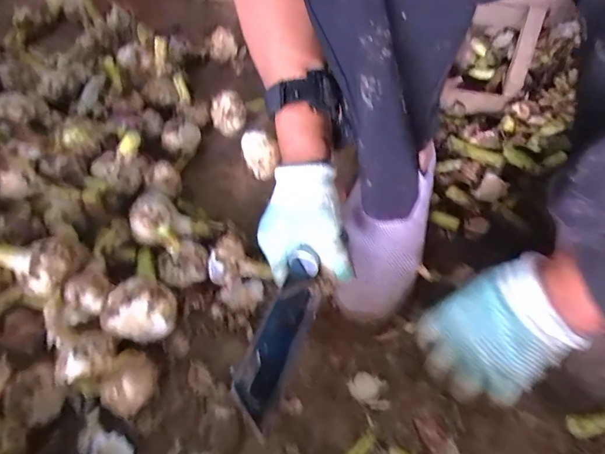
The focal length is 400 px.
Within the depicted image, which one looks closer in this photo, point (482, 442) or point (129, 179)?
point (482, 442)

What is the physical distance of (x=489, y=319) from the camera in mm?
295

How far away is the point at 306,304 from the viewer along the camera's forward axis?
32.8 cm

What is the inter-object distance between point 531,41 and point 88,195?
0.551m

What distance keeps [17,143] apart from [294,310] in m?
0.346

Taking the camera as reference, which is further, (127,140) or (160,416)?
(127,140)

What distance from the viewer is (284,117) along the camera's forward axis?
1.062 feet

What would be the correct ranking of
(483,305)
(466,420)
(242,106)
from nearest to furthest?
(483,305)
(466,420)
(242,106)

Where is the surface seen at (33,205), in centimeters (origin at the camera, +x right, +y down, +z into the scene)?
(-26.5, -2.2, 39.4)

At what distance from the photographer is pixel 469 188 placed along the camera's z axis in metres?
0.469

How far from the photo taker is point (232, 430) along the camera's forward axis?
0.343 meters

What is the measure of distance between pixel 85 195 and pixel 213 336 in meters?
0.196

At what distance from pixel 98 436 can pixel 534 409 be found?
1.194ft

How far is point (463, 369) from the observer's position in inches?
12.46

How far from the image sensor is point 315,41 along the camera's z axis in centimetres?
32.9

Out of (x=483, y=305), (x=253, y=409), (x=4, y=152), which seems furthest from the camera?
(x=4, y=152)

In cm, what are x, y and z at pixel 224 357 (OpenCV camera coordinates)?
(-7.6, 12.6, 38.7)

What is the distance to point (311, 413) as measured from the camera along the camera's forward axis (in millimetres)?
352

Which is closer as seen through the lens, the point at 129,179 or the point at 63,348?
the point at 63,348

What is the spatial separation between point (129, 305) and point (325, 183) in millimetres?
205

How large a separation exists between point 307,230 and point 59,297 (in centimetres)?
22.5

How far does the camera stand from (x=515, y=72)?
0.513 metres

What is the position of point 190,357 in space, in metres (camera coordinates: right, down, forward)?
(-0.108, 0.125, 0.385)
